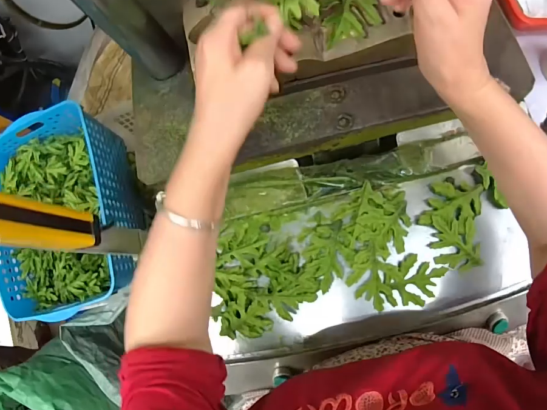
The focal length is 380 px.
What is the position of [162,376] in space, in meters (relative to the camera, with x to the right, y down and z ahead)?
(-0.091, 0.141, 0.273)

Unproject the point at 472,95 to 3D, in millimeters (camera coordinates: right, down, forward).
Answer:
(139, -74, 226)

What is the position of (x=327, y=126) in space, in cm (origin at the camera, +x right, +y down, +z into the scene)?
(5.5, -8.1, 37.8)

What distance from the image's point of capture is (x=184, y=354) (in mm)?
286

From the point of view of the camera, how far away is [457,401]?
225 millimetres

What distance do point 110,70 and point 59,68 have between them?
2.034 ft

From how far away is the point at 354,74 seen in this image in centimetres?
35.6

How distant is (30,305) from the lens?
1.988 feet

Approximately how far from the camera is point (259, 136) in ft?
1.265

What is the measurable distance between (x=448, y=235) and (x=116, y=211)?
50.6 centimetres

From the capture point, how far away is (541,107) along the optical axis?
1.361ft

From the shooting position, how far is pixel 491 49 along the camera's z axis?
13.41 inches

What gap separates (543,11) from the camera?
36.2cm

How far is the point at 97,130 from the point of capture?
0.603 metres
